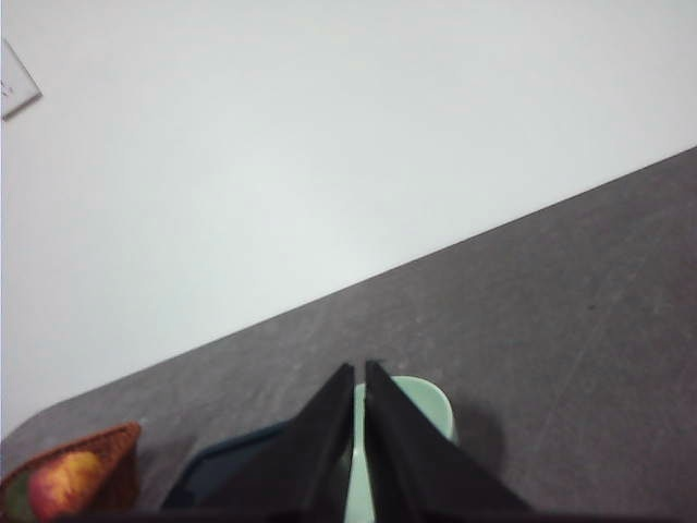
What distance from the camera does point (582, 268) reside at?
0.512m

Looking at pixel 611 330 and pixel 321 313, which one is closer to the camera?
pixel 611 330

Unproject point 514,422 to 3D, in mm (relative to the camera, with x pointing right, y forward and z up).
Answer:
(116, 365, -119)

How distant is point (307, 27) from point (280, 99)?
101 mm

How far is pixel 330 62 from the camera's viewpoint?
0.672 m

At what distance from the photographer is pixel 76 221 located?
81.4cm

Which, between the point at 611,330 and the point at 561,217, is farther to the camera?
the point at 561,217

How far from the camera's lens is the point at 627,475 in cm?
28.6

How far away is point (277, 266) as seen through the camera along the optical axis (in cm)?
79.8

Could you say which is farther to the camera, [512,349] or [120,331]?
[120,331]

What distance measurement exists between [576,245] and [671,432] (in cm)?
29.5

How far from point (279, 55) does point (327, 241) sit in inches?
10.82

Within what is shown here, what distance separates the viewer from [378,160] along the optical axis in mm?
713

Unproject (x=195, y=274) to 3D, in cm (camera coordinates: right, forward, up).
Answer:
(-27.0, 82.2, -2.3)

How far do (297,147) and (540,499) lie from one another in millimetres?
560

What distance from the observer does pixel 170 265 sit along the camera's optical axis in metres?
0.822

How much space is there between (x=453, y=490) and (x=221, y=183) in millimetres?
736

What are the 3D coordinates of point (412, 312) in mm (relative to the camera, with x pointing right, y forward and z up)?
(67, 606, -64)

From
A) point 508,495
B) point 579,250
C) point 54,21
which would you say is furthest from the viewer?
point 54,21

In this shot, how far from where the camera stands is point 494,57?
0.644 meters

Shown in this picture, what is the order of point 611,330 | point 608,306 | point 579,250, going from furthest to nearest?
point 579,250 → point 608,306 → point 611,330

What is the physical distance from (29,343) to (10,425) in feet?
0.718

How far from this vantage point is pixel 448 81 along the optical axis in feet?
2.171
